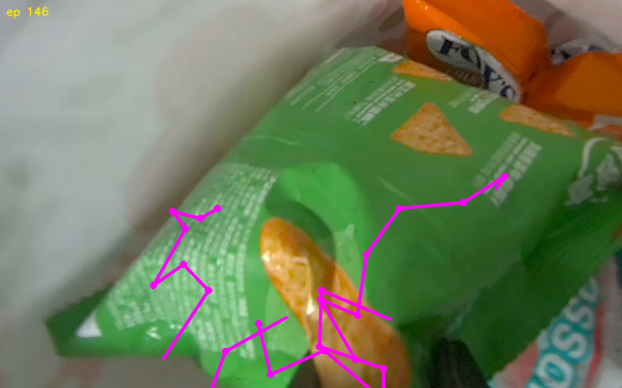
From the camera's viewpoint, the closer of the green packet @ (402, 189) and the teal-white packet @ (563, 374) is the green packet.
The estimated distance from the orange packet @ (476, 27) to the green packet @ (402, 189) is seven centimetres.
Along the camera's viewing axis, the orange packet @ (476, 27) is thirteen centimetres out.
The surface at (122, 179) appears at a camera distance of twelve centimetres.
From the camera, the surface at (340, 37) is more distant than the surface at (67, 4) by six centimetres.
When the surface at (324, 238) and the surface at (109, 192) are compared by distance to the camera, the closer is the surface at (324, 238).
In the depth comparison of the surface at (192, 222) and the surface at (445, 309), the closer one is the surface at (445, 309).
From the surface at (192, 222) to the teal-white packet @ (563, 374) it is ten centimetres.
